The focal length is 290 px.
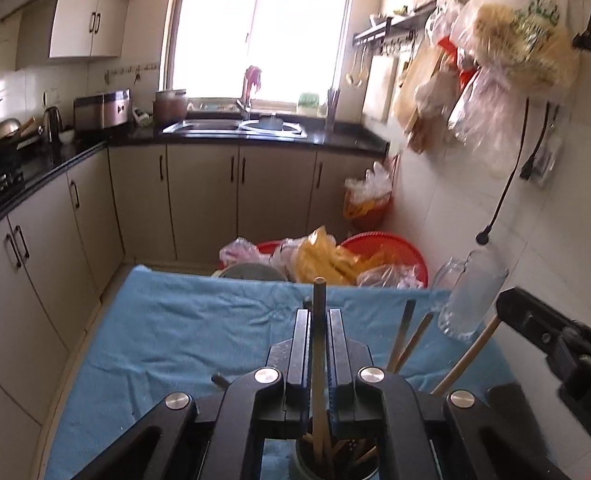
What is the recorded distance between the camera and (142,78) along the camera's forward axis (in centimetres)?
150.8

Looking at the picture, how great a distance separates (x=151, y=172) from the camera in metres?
1.32

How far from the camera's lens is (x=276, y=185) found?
4.610ft

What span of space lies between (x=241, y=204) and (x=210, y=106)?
0.81 m

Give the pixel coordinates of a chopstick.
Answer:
(319, 353)

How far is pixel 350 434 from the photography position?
6.6 cm

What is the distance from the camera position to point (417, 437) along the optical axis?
51mm

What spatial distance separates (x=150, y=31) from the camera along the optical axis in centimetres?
134.5

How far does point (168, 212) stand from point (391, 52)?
1.44 meters

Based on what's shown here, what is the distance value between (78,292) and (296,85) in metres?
1.75

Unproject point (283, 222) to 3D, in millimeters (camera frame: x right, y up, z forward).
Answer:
(-63, 93, 1513)

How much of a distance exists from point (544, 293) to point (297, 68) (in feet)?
5.97

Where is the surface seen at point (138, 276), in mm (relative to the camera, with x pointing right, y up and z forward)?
(-306, -69, 502)

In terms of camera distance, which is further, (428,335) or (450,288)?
(450,288)

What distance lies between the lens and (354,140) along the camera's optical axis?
4.792 ft

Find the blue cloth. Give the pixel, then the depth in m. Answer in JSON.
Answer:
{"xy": [171, 344], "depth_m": 0.388}

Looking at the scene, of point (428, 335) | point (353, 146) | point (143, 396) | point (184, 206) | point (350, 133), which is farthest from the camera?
point (350, 133)

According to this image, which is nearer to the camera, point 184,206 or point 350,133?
point 184,206

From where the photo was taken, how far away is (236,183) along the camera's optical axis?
4.556ft
